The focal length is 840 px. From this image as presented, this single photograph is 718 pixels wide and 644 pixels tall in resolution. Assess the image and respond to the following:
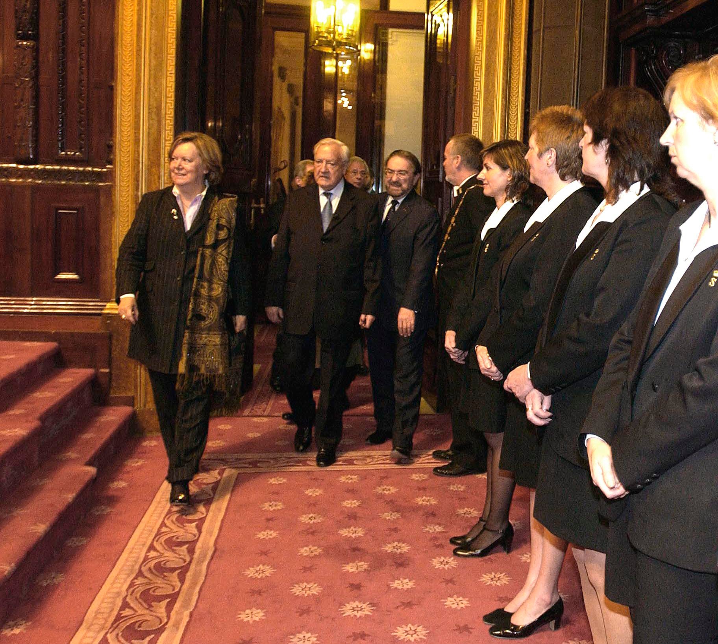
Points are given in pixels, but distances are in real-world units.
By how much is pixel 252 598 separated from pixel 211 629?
0.25 m

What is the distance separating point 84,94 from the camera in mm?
5215

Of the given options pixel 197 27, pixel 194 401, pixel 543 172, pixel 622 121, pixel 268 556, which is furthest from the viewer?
pixel 197 27

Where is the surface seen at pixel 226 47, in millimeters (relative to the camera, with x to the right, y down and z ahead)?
(-918, -1898, 5832)

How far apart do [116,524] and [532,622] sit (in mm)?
1884

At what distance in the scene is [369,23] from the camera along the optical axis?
9.84 m

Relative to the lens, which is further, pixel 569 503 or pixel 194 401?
pixel 194 401

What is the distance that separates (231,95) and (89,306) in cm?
181

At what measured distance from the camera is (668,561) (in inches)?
60.4

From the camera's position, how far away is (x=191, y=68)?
532cm

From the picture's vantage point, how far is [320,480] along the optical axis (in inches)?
171

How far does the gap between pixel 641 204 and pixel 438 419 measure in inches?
147

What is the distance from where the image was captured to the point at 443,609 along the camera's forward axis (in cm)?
294

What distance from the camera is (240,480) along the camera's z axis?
432cm

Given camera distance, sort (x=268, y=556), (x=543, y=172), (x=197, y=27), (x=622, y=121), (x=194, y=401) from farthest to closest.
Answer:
(x=197, y=27)
(x=194, y=401)
(x=268, y=556)
(x=543, y=172)
(x=622, y=121)

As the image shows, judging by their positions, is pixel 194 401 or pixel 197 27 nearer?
pixel 194 401

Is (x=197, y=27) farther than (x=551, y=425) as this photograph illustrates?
Yes

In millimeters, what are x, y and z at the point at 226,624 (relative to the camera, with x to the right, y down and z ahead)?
(-437, 1003, 2793)

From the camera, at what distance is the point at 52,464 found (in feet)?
13.0

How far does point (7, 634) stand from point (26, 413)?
1474mm

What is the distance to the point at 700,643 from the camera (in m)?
1.54

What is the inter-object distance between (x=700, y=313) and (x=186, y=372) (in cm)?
278

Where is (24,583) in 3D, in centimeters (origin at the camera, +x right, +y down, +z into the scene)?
(-117, 92, 296)
